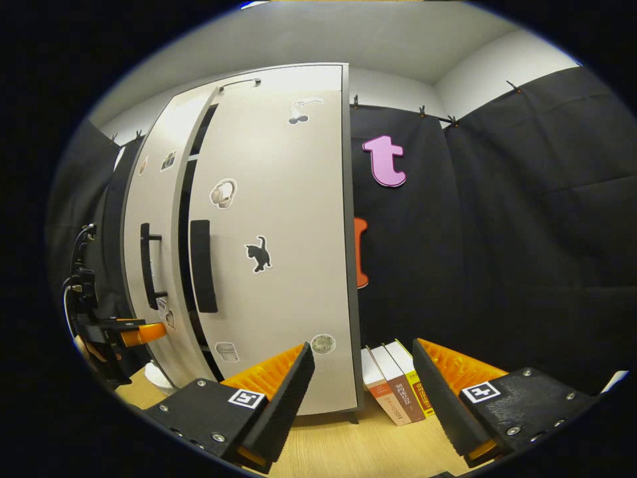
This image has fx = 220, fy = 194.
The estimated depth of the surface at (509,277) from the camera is 63.2 cm.
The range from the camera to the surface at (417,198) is 89.4 cm.
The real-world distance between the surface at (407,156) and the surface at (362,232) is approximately 51.4 cm.
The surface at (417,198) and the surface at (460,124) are 72.5 cm apart.
